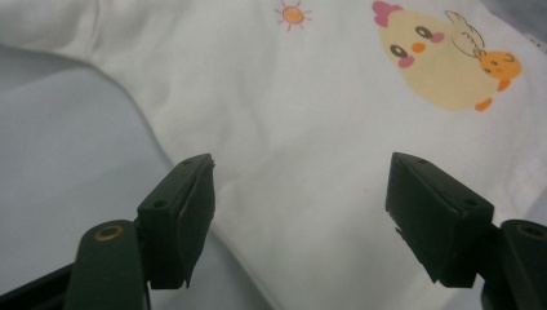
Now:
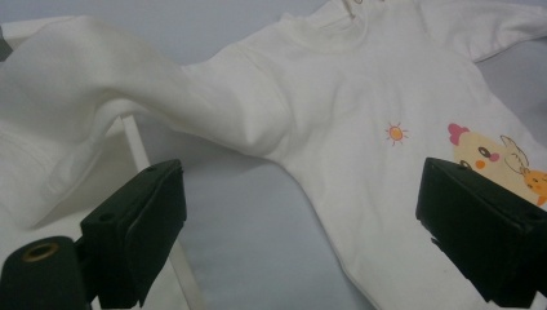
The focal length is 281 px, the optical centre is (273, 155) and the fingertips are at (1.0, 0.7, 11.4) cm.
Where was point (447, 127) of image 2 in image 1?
[370, 5]
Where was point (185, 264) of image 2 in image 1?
out of view
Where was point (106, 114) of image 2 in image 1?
out of view
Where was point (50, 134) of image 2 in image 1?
out of view
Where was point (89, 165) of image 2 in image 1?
out of view
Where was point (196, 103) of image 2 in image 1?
out of view
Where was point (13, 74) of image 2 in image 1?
out of view
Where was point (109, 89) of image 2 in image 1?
out of view
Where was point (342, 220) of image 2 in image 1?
[195, 133]
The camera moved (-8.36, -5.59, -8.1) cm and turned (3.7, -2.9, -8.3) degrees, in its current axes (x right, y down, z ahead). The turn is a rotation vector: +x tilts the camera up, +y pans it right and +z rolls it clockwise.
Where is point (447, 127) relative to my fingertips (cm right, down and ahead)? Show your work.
Same point in image 1: (370, 5)
Lens distortion: small
With the camera's turn undone = (370, 5) rotated by (-3.7, 2.9, 8.3) degrees = (402, 41)
Disparity in y = 41 - 127 = -86 px
Pixels from centre = 41 - 155 = -114 px
Depth = (focal length * move down - pixels from centre * move ahead) / disparity = (281 * (-5.59) - (-114) * (-8.1)) / (-86) = (-1570.79 - 923.4) / (-86) = -2494.19 / (-86) = 29.0 cm
Right of the camera = (x - centre x) * depth / focal length = (447 - 273) * 29.0 / 281 = 18.0 cm
Down from the camera = (y - centre y) * depth / focal length = (127 - 155) * 29.0 / 281 = -2.9 cm
From the fingertips = (right, down, depth) - fingertips = (18.0, -2.9, 29.0) - (1.0, 0.7, 11.4) = (17.0, -3.6, 17.6) cm
If I closed now, would that point be between the fingertips? no
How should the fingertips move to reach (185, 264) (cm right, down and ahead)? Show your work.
Same point in image 1: out of view, so can't triangulate
Depth by eye: about 11.4 cm
Right of the camera = (x - centre x) * depth / focal length = (185 - 273) * 11.4 / 281 = -3.6 cm
Down from the camera = (y - centre y) * depth / focal length = (264 - 155) * 11.4 / 281 = 4.4 cm
From the fingertips = (right, down, depth) - fingertips = (-3.6, 4.4, 11.4) - (1.0, 0.7, 11.4) = (-4.6, 3.7, 0.0) cm
If I closed now, would that point be between the fingertips? no
